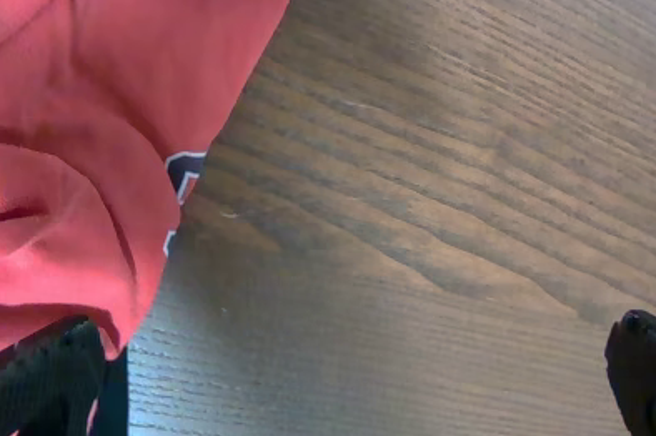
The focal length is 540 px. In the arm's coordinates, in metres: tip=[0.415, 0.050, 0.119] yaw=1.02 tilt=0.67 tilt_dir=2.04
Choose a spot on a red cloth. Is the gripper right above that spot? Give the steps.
Red cloth: at (50, 15)
Spot straight below the gripper: (228, 264)
Error right in the image ≈ -0.062 m
Error up in the image ≈ 0.079 m
Image right, in the arm's axes = (cos(yaw), sin(yaw)) = (cos(1.02), sin(1.02)) = (0.523, 0.852)
Image up, in the arm's axes = (-sin(yaw), cos(yaw)) = (-0.852, 0.523)
Move = error right × image right + error up × image up = -0.062 × (0.523, 0.852) + 0.079 × (-0.852, 0.523) = (-0.100, -0.012) m
New position = tip + move = (0.415, 0.050) + (-0.100, -0.012) = (0.315, 0.038) m
Distance to move = √((-0.100)² + (-0.012)²) = 0.101 m
Lined up (within 0.02 m)? 0.101 ≥ 0.02, so no
